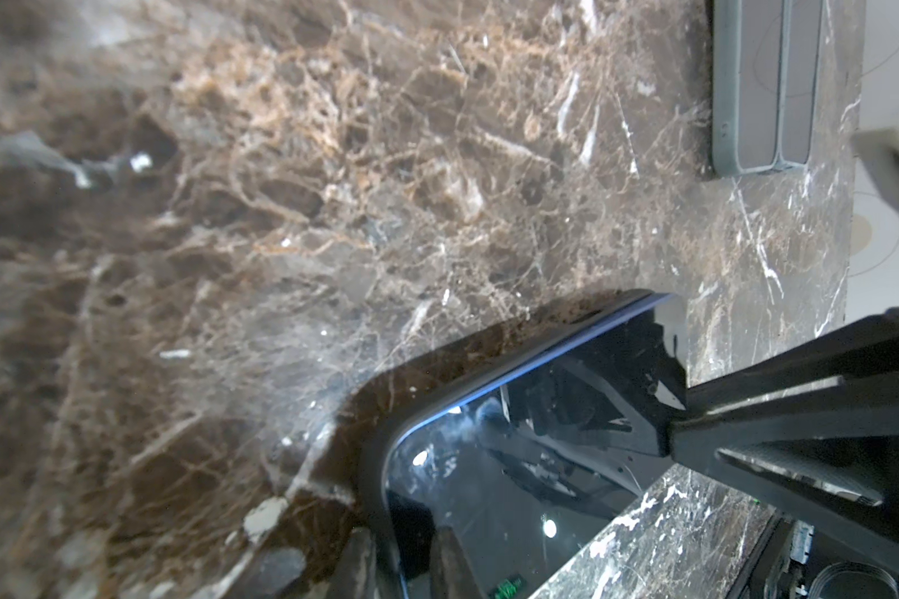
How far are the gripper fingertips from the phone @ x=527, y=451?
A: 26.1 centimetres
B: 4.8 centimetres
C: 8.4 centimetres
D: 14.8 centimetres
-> B
